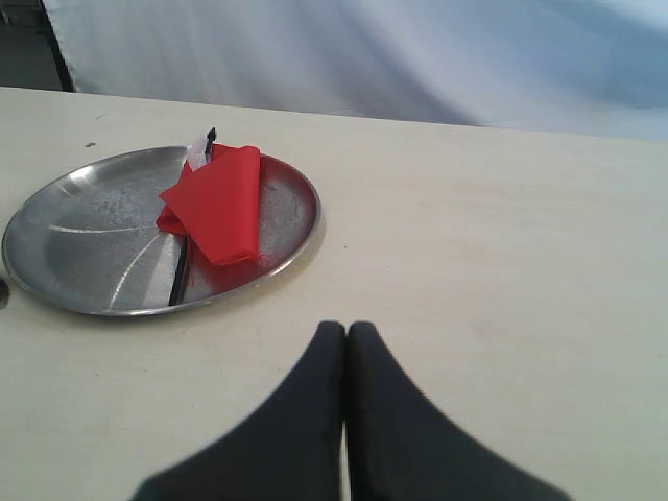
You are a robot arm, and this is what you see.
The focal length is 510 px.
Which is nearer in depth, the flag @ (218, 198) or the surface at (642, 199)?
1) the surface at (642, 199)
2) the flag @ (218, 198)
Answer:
2
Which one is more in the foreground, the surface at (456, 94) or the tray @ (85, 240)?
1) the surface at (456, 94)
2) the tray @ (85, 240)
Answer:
2
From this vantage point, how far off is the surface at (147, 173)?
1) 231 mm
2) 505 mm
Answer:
2
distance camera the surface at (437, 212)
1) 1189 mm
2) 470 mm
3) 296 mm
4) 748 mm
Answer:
2
